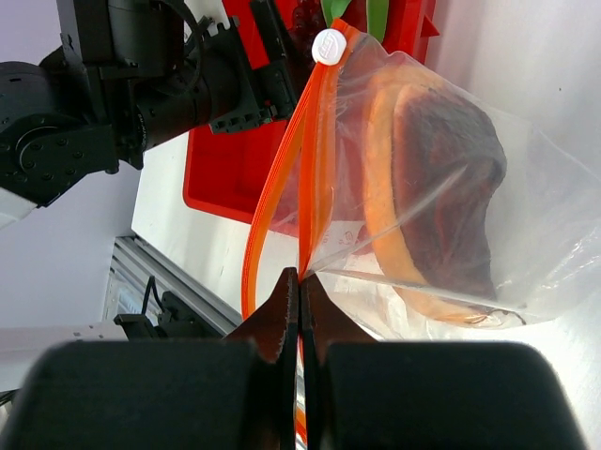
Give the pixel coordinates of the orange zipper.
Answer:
[282, 178]

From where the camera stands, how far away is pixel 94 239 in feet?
2.441

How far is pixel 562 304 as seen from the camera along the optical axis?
0.303m

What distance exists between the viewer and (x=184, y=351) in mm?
34

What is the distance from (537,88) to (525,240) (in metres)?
0.131

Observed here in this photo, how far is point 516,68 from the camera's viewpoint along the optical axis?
32.1cm

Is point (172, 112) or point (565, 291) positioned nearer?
point (172, 112)

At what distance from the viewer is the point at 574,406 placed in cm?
30.4

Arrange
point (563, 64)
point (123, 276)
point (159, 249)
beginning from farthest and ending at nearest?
point (123, 276)
point (159, 249)
point (563, 64)

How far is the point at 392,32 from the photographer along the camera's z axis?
38.0 centimetres

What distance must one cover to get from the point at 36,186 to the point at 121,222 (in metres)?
0.576

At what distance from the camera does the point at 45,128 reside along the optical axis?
0.728 ft

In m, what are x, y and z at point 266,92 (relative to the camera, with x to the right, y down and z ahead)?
(-0.035, -0.124, 0.333)

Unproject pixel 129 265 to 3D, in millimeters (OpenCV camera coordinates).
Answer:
(-357, 75, 745)

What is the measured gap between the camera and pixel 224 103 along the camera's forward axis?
12.34 inches

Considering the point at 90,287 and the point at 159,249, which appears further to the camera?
the point at 90,287

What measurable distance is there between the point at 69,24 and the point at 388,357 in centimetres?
26.6

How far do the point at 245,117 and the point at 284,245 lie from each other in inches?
7.83
